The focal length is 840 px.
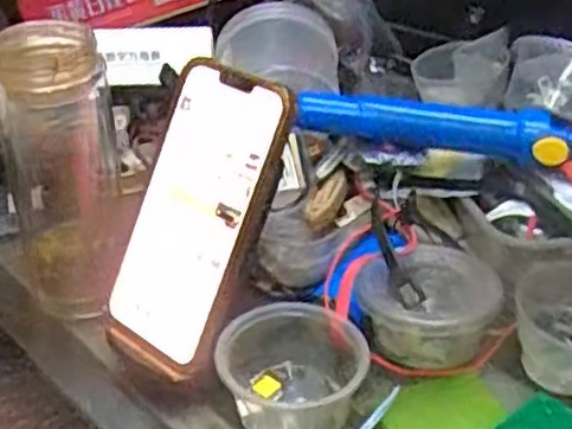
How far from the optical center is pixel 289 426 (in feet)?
1.462

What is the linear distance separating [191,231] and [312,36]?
187 mm

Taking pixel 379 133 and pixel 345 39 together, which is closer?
pixel 379 133

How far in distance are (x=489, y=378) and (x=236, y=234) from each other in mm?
209

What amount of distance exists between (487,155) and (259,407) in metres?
0.216

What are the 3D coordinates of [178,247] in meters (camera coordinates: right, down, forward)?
(-0.061, 0.018, 0.468)

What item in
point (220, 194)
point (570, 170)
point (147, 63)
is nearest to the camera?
point (220, 194)

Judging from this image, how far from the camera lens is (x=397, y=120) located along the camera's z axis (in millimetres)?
532

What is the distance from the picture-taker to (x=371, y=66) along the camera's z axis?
2.111ft

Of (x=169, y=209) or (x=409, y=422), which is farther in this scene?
(x=409, y=422)

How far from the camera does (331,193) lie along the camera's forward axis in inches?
20.93

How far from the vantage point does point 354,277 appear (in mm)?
490

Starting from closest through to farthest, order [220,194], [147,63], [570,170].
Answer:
[220,194], [570,170], [147,63]

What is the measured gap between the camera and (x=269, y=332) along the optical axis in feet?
1.683

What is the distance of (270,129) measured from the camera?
436mm

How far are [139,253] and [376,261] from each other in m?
0.140

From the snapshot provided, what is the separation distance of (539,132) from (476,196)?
54 millimetres

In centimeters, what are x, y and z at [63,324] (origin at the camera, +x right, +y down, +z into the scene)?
(-14.4, 7.1, 53.7)

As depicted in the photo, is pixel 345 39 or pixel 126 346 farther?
pixel 345 39

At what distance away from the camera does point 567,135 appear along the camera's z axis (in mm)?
517

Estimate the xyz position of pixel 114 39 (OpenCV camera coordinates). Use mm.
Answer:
(-120, -122, 577)

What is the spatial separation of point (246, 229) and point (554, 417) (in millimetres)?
186

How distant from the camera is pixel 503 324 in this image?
0.506 m
